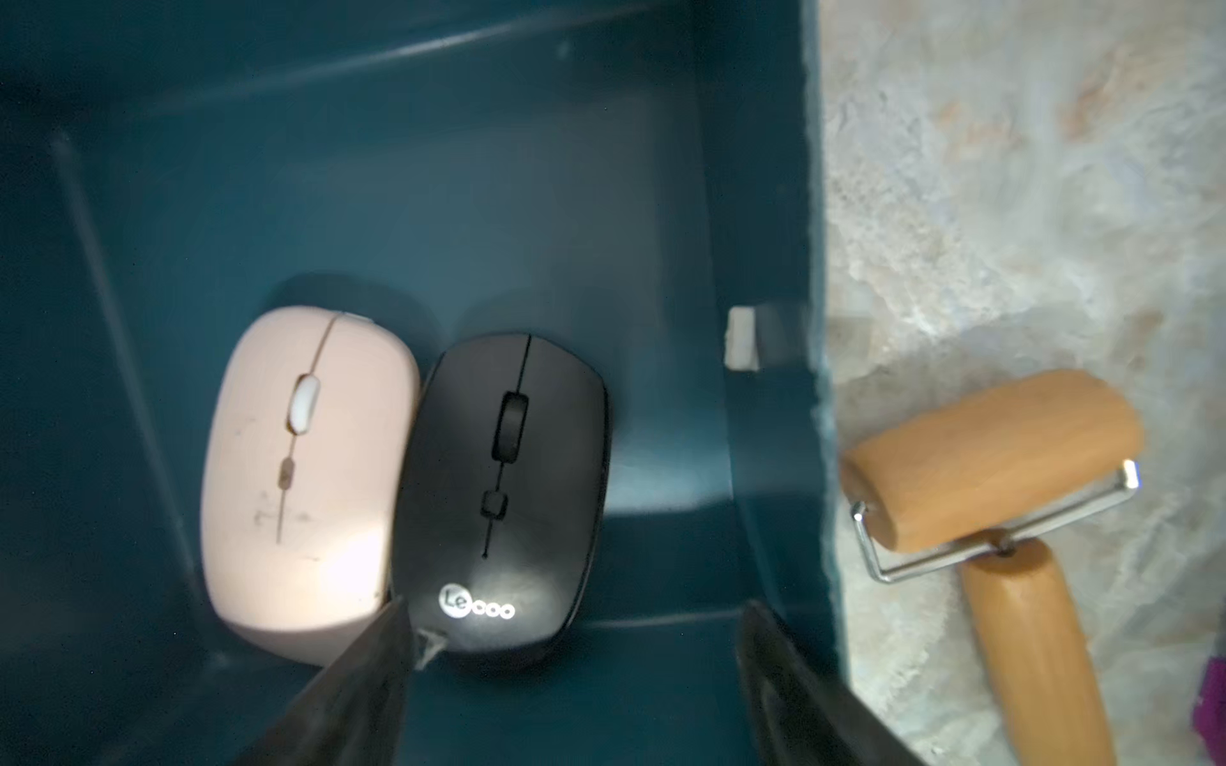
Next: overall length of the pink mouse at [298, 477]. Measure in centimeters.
10.0 cm

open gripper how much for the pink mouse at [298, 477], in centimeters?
5.7 cm

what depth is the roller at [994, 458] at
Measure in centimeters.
10.6 cm

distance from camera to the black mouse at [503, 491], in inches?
4.7 in

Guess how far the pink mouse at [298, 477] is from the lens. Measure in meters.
0.120 m

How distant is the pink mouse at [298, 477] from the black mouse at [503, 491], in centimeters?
5.8 cm

